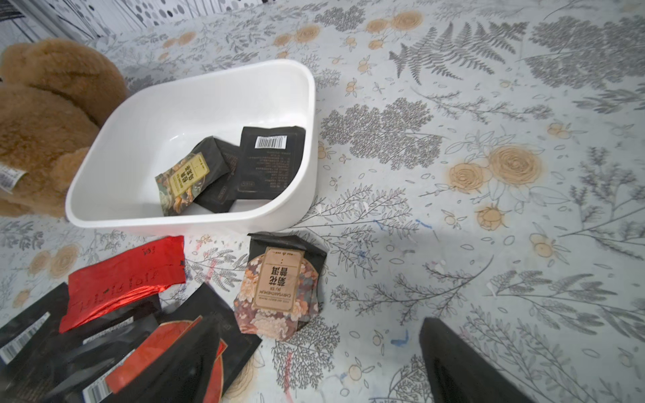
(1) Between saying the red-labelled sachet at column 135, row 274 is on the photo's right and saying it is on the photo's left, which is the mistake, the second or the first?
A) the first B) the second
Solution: A
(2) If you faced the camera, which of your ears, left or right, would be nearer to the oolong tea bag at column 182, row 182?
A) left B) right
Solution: B
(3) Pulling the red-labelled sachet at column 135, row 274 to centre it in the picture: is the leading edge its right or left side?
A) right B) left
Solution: A
